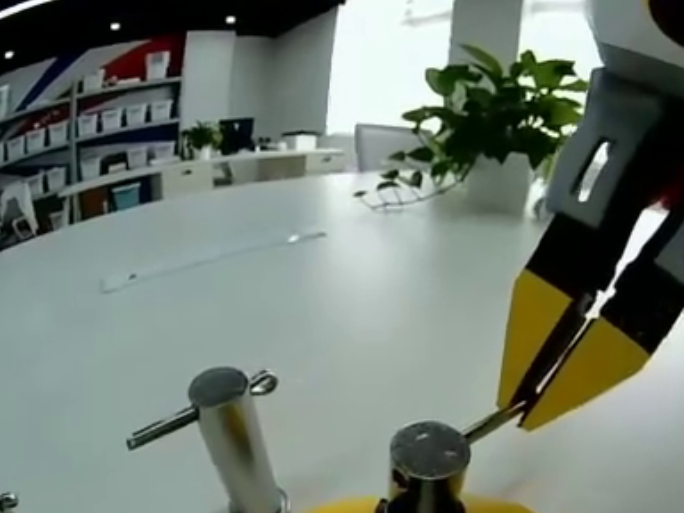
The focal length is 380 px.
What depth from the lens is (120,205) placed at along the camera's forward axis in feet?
13.497

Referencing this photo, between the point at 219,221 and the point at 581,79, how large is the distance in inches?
28.34

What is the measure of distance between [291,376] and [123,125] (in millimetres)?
5283

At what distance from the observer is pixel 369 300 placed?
313 mm

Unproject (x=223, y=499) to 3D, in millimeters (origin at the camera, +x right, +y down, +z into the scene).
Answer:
(-55, 97, 129)

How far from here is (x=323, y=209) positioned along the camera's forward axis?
2.238 feet

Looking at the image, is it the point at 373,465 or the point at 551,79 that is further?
the point at 551,79

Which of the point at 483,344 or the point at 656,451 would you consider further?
the point at 483,344

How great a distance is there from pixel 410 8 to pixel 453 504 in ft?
13.273

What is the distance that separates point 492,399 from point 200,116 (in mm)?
5582

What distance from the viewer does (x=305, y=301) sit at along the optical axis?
31.3 cm

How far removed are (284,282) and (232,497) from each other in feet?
0.820

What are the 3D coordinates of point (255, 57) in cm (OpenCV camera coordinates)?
(-142.9, -309.7, 517.5)

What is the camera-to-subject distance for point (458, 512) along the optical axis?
83 millimetres

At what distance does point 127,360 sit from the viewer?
23.0 centimetres

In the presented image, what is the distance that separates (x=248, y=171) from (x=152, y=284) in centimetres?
428.0

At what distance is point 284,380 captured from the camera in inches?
8.28

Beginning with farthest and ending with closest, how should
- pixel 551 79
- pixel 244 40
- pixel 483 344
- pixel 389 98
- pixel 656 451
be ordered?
pixel 244 40
pixel 389 98
pixel 551 79
pixel 483 344
pixel 656 451

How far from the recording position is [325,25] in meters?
4.269

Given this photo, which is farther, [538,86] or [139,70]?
[139,70]

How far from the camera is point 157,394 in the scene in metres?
0.197

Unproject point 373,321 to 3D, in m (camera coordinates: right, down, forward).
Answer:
(0.023, 0.048, 0.278)

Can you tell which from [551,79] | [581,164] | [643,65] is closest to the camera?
[643,65]
